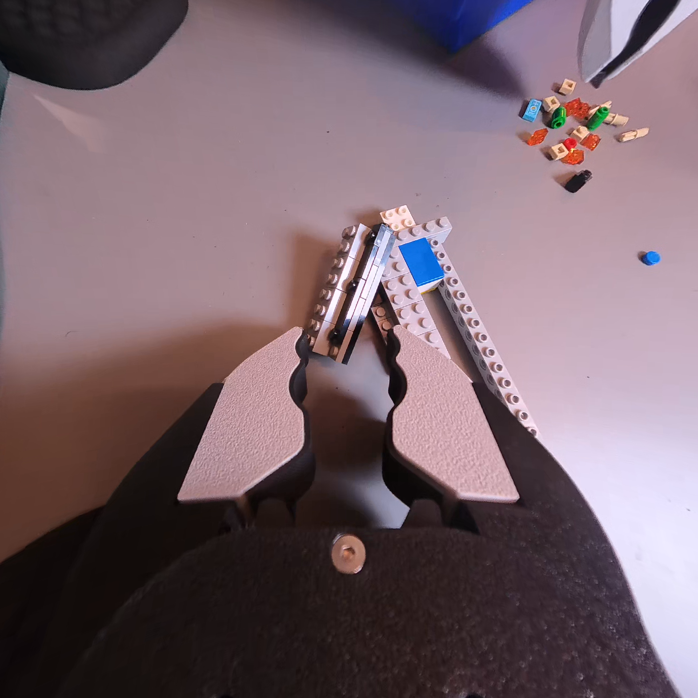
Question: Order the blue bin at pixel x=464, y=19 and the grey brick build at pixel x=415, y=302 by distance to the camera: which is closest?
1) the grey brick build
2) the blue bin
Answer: 1

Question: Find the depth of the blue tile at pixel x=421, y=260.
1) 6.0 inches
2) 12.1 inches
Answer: 1

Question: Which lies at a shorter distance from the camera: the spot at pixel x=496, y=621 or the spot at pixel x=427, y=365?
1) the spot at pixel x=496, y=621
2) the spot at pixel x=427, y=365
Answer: 1

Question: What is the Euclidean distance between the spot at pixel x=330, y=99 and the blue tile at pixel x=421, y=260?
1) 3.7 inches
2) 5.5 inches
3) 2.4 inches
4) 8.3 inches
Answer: 2

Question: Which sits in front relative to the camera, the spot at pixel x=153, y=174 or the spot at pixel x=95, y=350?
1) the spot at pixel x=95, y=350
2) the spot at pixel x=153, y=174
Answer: 1

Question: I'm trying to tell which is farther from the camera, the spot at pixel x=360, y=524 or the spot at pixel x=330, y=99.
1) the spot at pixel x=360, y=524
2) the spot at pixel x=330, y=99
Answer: 2

